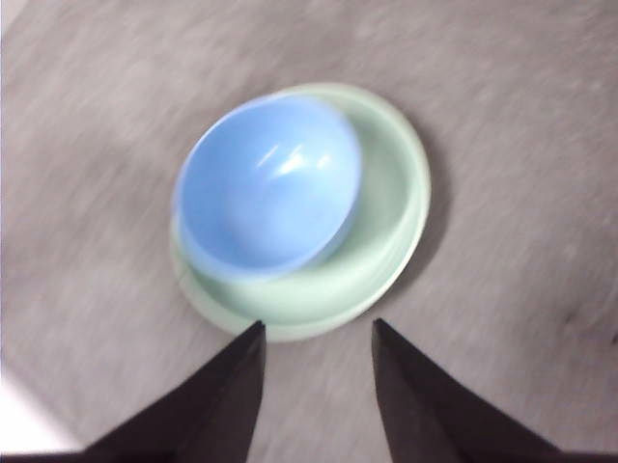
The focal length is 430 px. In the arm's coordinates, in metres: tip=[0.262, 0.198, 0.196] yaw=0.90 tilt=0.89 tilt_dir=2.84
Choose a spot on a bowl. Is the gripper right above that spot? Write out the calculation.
Bowl: at (266, 188)
Where the gripper would land: (429, 389)
Error right in the picture ≈ -0.106 m
Error up in the picture ≈ 0.148 m
Picture right, in the arm's axes = (cos(yaw), sin(yaw)) = (cos(0.90), sin(0.90)) = (0.622, 0.783)
Picture up, in the arm's axes = (-sin(yaw), cos(yaw)) = (-0.783, 0.622)
Move = error right * picture right + error up * picture up = -0.106 * (0.622, 0.783) + 0.148 * (-0.783, 0.622) = (-0.182, 0.009) m
Goal = tip + move = (0.262, 0.198) + (-0.182, 0.009) = (0.080, 0.207) m
Length of the move = sqrt((-0.182)^2 + 0.009^2) = 0.182 m
Lined up (within 0.02 m)? 0.182 >= 0.02, so no
